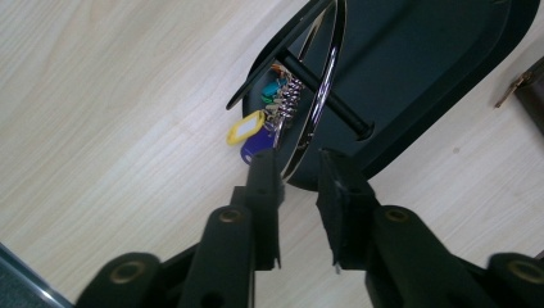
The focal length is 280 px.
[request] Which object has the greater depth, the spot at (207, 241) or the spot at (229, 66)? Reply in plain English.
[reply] That would be the spot at (229, 66).
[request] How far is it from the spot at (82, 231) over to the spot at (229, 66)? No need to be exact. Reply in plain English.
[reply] It comes to 225 mm.
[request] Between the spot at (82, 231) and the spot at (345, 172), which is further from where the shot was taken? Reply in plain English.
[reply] The spot at (82, 231), it's more distant.
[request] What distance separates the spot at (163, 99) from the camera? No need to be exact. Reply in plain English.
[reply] 268 mm.
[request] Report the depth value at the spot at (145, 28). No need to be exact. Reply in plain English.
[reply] Somewhere near 258 mm.
